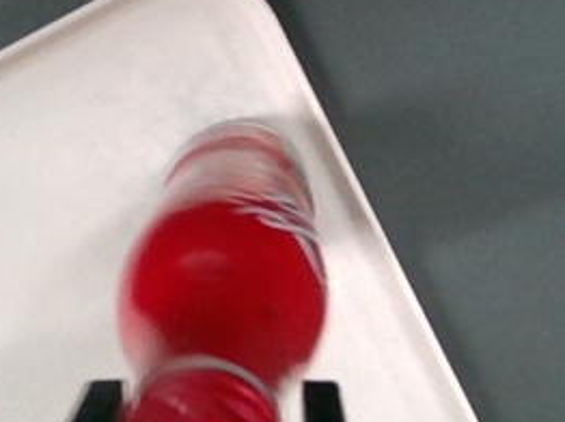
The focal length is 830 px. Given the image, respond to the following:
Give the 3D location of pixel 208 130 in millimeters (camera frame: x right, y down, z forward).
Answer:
(-26, -29, 292)

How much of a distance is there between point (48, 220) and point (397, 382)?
143 millimetres

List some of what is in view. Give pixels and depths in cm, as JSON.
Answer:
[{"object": "coke bottle", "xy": [223, 268], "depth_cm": 18.1}]

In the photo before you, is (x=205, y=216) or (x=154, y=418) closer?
(x=154, y=418)

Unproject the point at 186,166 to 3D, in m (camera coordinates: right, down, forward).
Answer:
(-0.029, -0.014, 0.248)

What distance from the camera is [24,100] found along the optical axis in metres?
0.292

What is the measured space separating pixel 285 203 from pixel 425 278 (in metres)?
0.113

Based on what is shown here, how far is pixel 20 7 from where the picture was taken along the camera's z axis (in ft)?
0.936

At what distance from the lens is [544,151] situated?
298 mm

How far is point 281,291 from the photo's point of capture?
7.16 inches

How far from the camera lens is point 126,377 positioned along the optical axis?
1.040ft

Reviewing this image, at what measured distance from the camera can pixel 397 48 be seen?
0.948 feet

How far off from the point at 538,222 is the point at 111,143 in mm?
157

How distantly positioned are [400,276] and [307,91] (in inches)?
2.96

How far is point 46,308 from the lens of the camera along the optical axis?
12.27 inches

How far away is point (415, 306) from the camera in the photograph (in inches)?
12.10

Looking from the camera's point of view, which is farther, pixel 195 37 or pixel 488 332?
pixel 488 332
